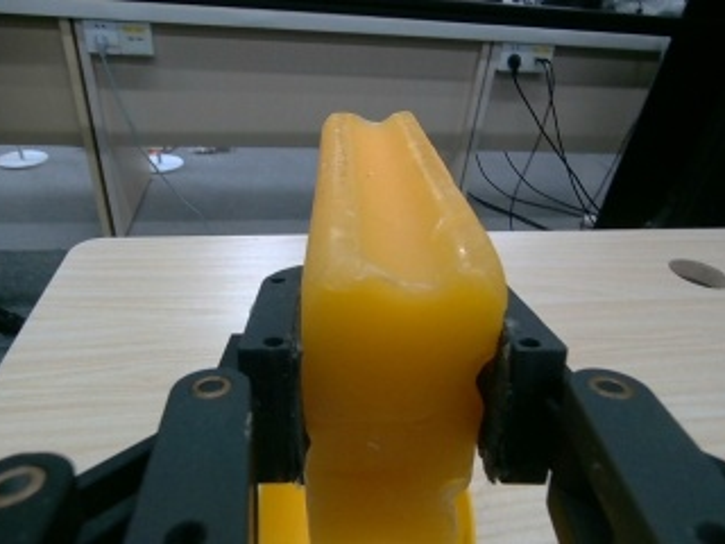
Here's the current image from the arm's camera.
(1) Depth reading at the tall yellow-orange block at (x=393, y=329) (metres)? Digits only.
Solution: 0.073
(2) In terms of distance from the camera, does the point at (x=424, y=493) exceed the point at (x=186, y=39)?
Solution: no
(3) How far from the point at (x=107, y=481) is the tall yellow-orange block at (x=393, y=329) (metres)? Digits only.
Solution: 0.043
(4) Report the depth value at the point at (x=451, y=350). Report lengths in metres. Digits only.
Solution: 0.075
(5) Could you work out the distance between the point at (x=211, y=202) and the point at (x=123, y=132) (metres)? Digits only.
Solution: 0.471
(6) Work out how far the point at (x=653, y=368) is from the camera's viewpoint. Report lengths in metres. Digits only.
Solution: 0.339
